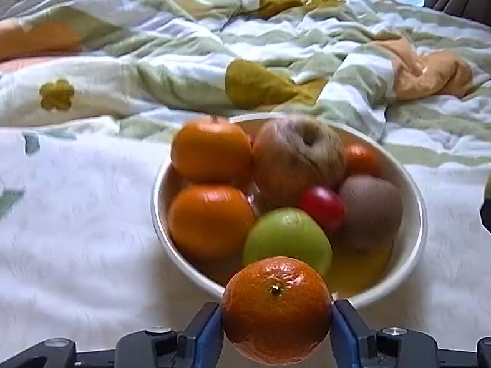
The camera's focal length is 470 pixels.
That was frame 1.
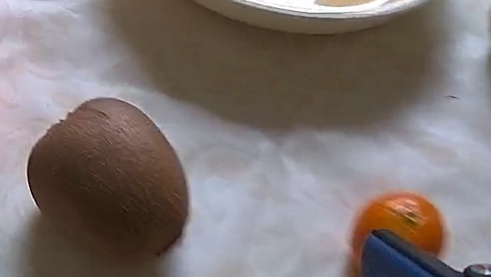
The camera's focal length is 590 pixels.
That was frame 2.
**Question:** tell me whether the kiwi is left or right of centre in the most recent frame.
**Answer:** left

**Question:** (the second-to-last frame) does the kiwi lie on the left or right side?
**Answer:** right

